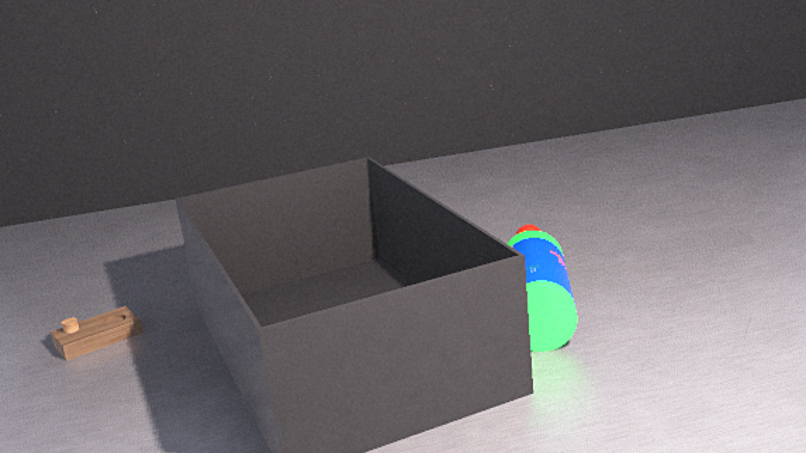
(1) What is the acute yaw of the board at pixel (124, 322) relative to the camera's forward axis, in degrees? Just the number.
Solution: 57
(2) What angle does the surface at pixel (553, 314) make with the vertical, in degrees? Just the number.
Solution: 0
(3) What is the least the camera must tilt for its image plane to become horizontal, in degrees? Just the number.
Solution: 69
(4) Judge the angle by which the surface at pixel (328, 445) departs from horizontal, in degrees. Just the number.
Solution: 90
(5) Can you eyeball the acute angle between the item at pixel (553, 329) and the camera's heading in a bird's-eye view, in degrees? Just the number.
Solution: 7
